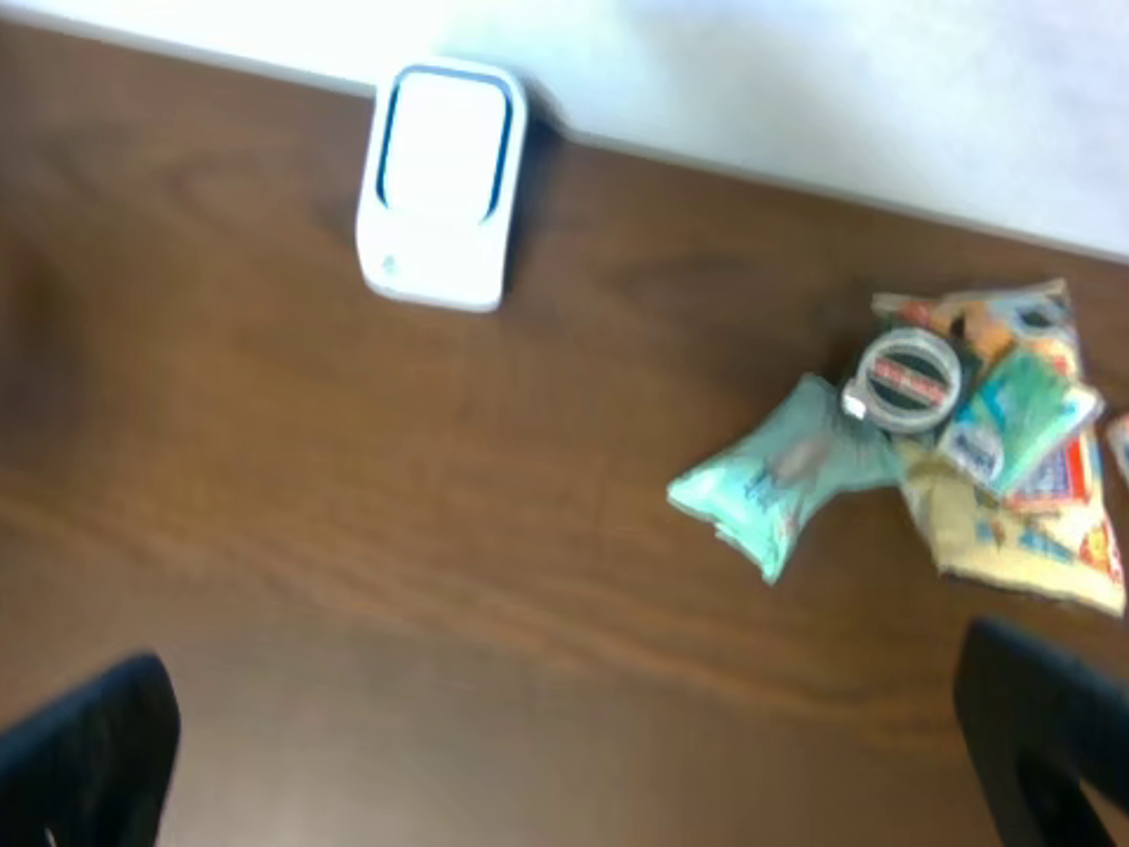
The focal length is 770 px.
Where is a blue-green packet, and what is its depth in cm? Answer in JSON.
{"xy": [817, 455], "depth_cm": 44.1}
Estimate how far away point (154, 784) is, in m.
0.09
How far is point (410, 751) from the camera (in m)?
0.42
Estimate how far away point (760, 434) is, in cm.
45.5
